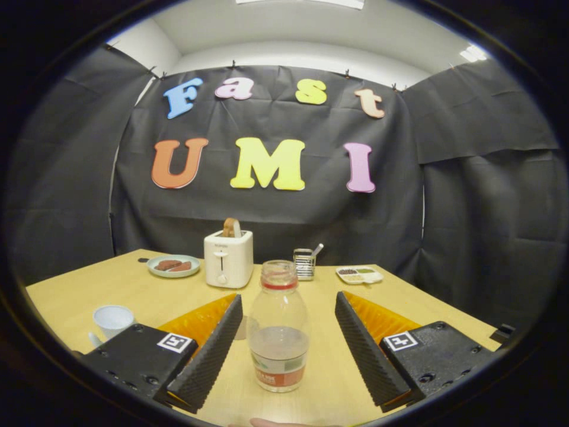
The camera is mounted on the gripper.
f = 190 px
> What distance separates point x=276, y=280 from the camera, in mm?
I'd estimate 147 mm.
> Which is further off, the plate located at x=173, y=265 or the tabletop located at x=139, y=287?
Farther: the plate
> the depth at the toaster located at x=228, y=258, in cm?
I'd estimate 50.1 cm.
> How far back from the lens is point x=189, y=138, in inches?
I'd estimate 34.6 in.
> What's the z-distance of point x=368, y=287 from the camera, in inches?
Depth: 20.6 in.
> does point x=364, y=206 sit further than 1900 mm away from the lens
nope
